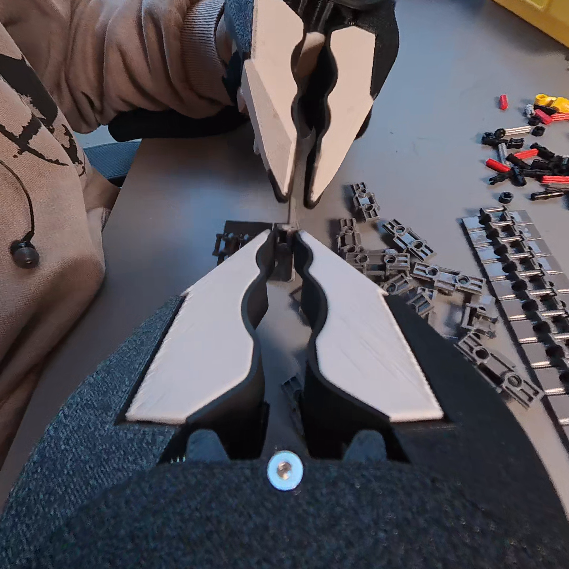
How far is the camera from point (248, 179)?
0.27 meters

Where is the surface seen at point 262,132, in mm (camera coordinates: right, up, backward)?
(-10, 68, -137)

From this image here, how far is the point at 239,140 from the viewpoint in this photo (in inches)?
11.74

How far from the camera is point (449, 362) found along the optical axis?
2.98 inches

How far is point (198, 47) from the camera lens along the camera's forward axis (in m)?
0.24

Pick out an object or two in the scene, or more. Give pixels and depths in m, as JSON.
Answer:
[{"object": "black earbud", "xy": [25, 253], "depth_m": 0.190}]

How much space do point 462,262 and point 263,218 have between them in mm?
138

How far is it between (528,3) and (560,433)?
372 mm

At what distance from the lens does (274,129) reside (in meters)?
0.14

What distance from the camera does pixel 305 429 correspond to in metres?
0.16

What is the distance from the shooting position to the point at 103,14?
269mm

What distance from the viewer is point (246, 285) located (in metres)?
0.10

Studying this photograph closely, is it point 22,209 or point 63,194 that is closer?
point 22,209

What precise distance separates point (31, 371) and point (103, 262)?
83mm

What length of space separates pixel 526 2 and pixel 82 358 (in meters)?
0.48

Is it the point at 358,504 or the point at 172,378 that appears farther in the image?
the point at 172,378

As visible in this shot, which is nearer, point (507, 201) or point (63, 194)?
point (507, 201)

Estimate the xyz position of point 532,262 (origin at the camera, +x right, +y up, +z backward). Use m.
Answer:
(0.137, 0.013, -0.173)
